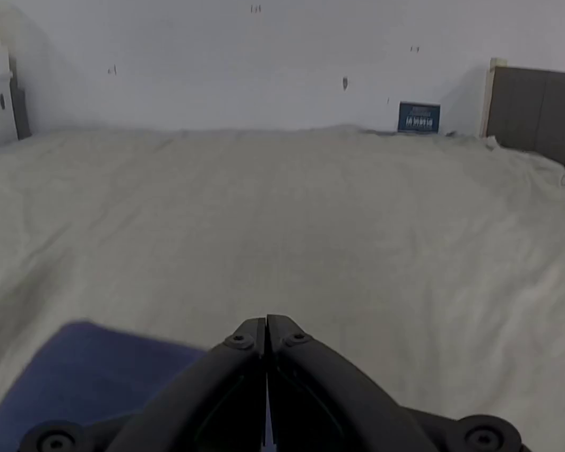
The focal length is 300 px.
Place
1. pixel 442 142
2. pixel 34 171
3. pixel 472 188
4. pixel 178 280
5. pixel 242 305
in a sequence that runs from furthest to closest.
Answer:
1. pixel 442 142
2. pixel 34 171
3. pixel 472 188
4. pixel 178 280
5. pixel 242 305

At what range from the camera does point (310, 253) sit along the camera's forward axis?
378mm

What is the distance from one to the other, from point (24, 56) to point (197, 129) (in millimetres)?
1104

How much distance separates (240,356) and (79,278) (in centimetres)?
33.0

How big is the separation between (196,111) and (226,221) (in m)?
0.854

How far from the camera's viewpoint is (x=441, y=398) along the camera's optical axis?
0.674 feet

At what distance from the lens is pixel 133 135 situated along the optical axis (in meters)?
0.972

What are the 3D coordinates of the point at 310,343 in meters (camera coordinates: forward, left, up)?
(0.087, -0.009, -0.035)

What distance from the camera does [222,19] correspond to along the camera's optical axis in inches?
36.84

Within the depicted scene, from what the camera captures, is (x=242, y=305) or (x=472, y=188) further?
(x=472, y=188)

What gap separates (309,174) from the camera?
608 millimetres

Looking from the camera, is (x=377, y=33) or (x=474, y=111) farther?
(x=474, y=111)

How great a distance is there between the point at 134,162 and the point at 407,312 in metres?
0.675

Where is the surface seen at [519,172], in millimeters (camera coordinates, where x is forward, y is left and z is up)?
(602, -597, 114)

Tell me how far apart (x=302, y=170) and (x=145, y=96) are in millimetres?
882

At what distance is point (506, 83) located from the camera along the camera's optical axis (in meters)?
0.792

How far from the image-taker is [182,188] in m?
0.539

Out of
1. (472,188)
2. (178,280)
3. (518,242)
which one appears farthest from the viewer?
(472,188)

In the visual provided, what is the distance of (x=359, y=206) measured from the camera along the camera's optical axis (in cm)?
48.4

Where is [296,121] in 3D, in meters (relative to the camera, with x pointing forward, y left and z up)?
(1.118, -0.057, 0.401)

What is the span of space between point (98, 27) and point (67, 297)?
4.161 ft

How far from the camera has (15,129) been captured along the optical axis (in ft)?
3.476
